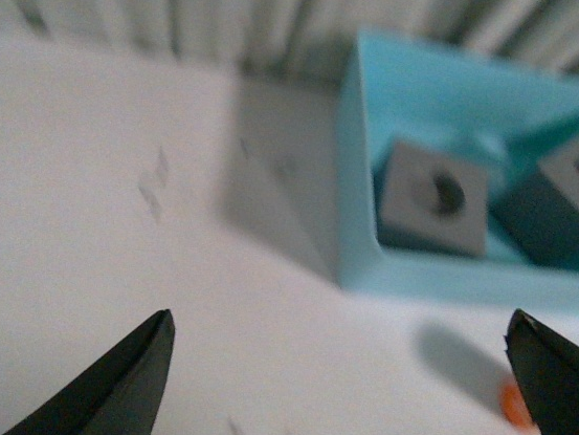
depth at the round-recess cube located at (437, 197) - 37.0 cm.
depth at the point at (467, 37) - 41.7 cm.
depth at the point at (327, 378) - 34.3 cm.
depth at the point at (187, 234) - 39.1 cm.
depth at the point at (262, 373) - 33.5 cm.
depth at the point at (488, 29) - 40.1 cm.
